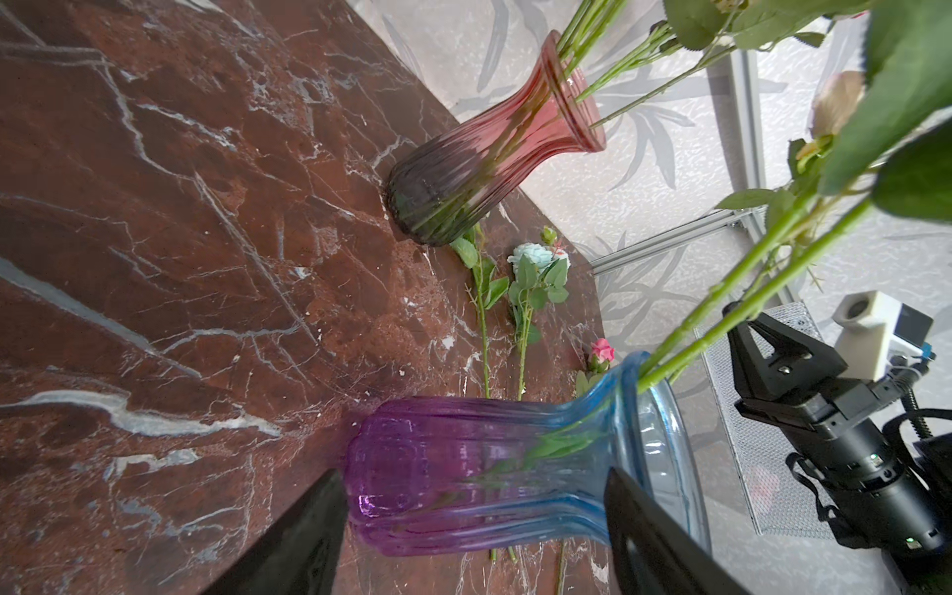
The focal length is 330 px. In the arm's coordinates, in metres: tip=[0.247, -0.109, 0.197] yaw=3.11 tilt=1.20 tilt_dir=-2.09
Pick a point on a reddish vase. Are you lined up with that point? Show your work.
Reddish vase: at (461, 172)
Spot straight below the gripper: (223, 493)
Gap right in the picture ~ 0.091 m
Gap up in the picture ~ 0.257 m
Picture right, in the arm's axes = (cos(yaw), sin(yaw)) = (cos(3.11), sin(3.11)) = (-1.000, 0.032)
Picture up, in the arm's axes = (-sin(yaw), cos(yaw)) = (-0.032, -1.000)
Move = gap right * picture right + gap up * picture up = 0.091 * (-1.000, 0.032) + 0.257 * (-0.032, -1.000) = (-0.099, -0.254) m
Target = tip + move = (0.247, -0.109) + (-0.099, -0.254) = (0.148, -0.363) m
Length of the move = sqrt((-0.099)**2 + (-0.254)**2) = 0.273 m
Lined up (within 0.02 m)? 0.273 >= 0.02, so no
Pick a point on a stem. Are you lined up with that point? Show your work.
Stem: at (751, 304)
Spot straight below the gripper: (223, 493)
Gap right in the picture ~ 0.078 m
Gap up in the picture ~ 0.059 m
Picture right, in the arm's axes = (cos(yaw), sin(yaw)) = (cos(3.11), sin(3.11)) = (-1.000, 0.032)
Picture up, in the arm's axes = (-sin(yaw), cos(yaw)) = (-0.032, -1.000)
Move = gap right * picture right + gap up * picture up = 0.078 * (-1.000, 0.032) + 0.059 * (-0.032, -1.000) = (-0.080, -0.057) m
Target = tip + move = (0.247, -0.109) + (-0.080, -0.057) = (0.167, -0.166) m
Length of the move = sqrt((-0.080)**2 + (-0.057)**2) = 0.098 m
Lined up (within 0.02 m)? 0.098 >= 0.02, so no
